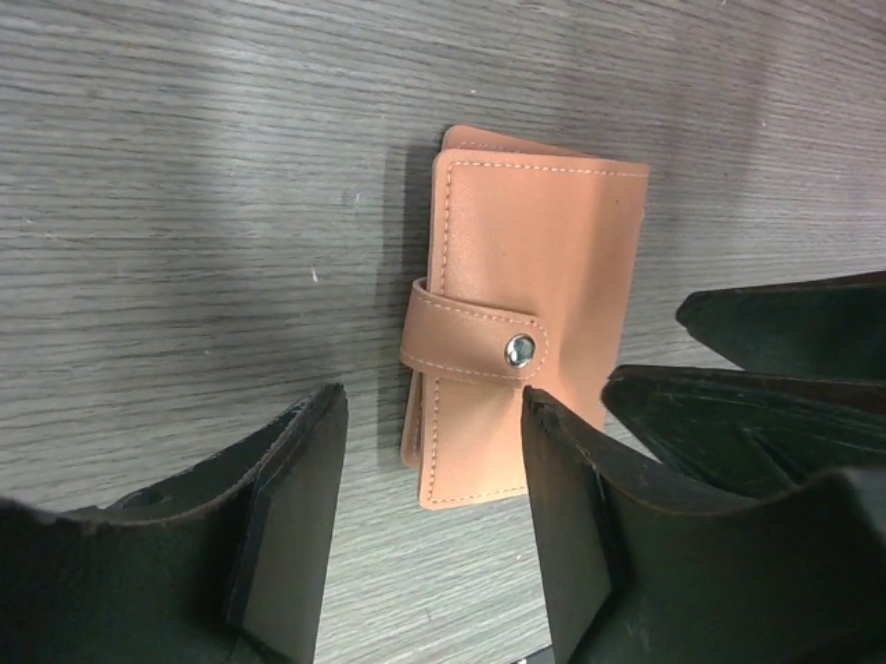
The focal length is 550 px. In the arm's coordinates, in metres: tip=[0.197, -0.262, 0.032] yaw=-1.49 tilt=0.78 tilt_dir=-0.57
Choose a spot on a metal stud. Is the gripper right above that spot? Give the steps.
Metal stud: at (521, 346)
Spot straight below the gripper: (427, 398)
Error right in the image ≈ 0.026 m
Error up in the image ≈ 0.013 m
Image right, in the arm's axes = (cos(yaw), sin(yaw)) = (cos(-1.49), sin(-1.49)) = (0.081, -0.997)
Image up, in the arm's axes = (-sin(yaw), cos(yaw)) = (0.997, 0.081)
Move = error right × image right + error up × image up = 0.026 × (0.081, -0.997) + 0.013 × (0.997, 0.081) = (0.015, -0.025) m
Goal = tip + move = (0.197, -0.262) + (0.015, -0.025) = (0.212, -0.287) m
Distance to move = √(0.015² + (-0.025)²) = 0.029 m
Lined up (within 0.02 m)? 0.029 ≥ 0.02, so no
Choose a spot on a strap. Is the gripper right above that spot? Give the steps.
Strap: at (457, 339)
Spot straight below the gripper: (427, 398)
Error right in the image ≈ 0.006 m
Error up in the image ≈ 0.018 m
Image right, in the arm's axes = (cos(yaw), sin(yaw)) = (cos(-1.49), sin(-1.49)) = (0.081, -0.997)
Image up, in the arm's axes = (-sin(yaw), cos(yaw)) = (0.997, 0.081)
Move = error right × image right + error up × image up = 0.006 × (0.081, -0.997) + 0.018 × (0.997, 0.081) = (0.018, -0.005) m
Goal = tip + move = (0.197, -0.262) + (0.018, -0.005) = (0.215, -0.267) m
Distance to move = √(0.018² + (-0.005)²) = 0.019 m
Lined up (within 0.02 m)? 0.019 < 0.02, so yes
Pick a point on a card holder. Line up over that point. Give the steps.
Card holder: at (518, 305)
Spot straight below the gripper: (427, 398)
Error right in the image ≈ 0.026 m
Error up in the image ≈ 0.024 m
Image right, in the arm's axes = (cos(yaw), sin(yaw)) = (cos(-1.49), sin(-1.49)) = (0.081, -0.997)
Image up, in the arm's axes = (-sin(yaw), cos(yaw)) = (0.997, 0.081)
Move = error right × image right + error up × image up = 0.026 × (0.081, -0.997) + 0.024 × (0.997, 0.081) = (0.026, -0.024) m
Goal = tip + move = (0.197, -0.262) + (0.026, -0.024) = (0.223, -0.286) m
Distance to move = √(0.026² + (-0.024)²) = 0.035 m
Lined up before moving (within 0.02 m)? 0.035 ≥ 0.02, so no
